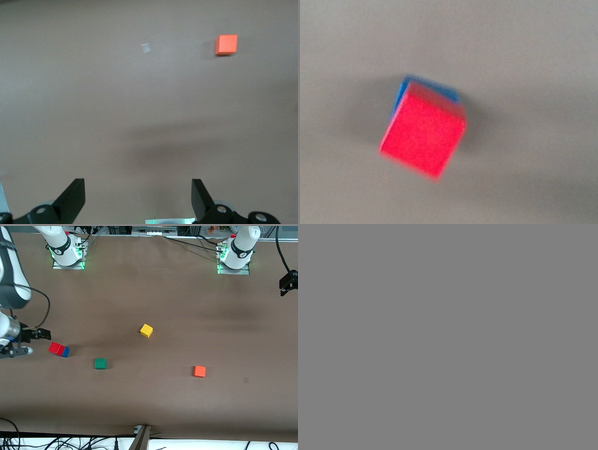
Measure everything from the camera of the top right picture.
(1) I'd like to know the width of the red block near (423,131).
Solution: about 5.2 cm
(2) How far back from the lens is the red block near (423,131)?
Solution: about 30.2 cm
